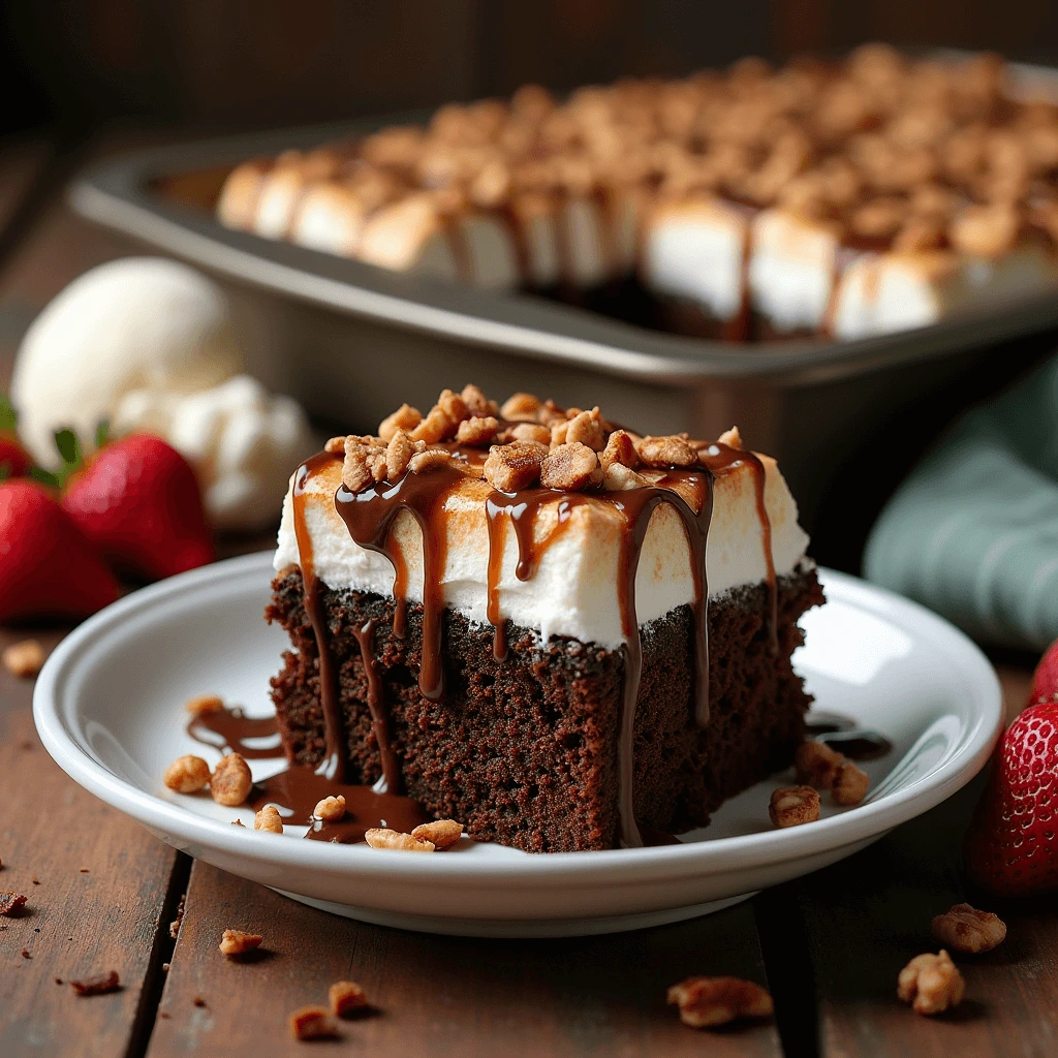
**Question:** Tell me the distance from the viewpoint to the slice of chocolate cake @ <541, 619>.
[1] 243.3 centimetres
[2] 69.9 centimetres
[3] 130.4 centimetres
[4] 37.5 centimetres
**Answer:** 4

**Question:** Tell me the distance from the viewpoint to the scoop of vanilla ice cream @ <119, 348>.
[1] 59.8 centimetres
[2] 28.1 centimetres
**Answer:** 1

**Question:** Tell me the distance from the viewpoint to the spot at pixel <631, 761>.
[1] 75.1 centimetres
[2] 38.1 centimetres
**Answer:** 2

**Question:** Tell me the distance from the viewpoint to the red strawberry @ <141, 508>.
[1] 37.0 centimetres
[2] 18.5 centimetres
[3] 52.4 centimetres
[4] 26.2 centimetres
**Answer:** 3

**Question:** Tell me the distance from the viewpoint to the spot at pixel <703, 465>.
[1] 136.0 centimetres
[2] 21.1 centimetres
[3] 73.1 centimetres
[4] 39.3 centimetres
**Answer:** 4

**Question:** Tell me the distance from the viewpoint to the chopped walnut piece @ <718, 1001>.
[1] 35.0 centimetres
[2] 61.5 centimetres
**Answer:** 1

